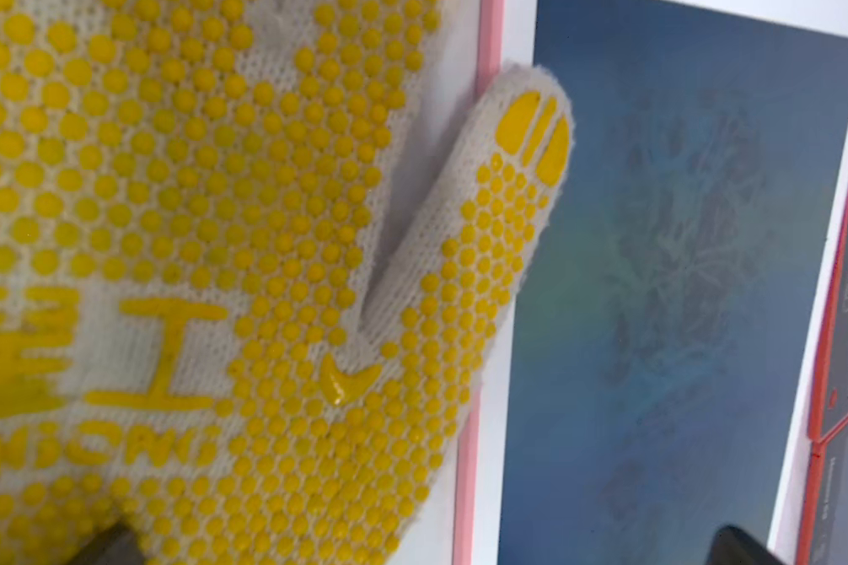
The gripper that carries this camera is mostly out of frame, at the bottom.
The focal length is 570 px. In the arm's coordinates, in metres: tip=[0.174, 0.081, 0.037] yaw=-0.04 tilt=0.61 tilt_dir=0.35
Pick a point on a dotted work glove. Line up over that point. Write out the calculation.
Dotted work glove: at (29, 176)
Going straight down, the gripper lands at: (390, 500)
Gap right in the image ≈ -0.047 m
Gap up in the image ≈ 0.062 m
Image right, in the arm's axes = (cos(yaw), sin(yaw)) = (cos(-0.04), sin(-0.04)) = (0.999, -0.040)
Image up, in the arm's axes = (-sin(yaw), cos(yaw)) = (0.040, 0.999)
Move = gap right * image right + gap up * image up = -0.047 * (0.999, -0.040) + 0.062 * (0.040, 0.999) = (-0.044, 0.064) m
Target = tip + move = (0.174, 0.081) + (-0.044, 0.064) = (0.130, 0.145) m
Length of the move = sqrt((-0.044)^2 + 0.064^2) = 0.078 m
Lined up to begin with (within 0.02 m)? 0.078 >= 0.02, so no
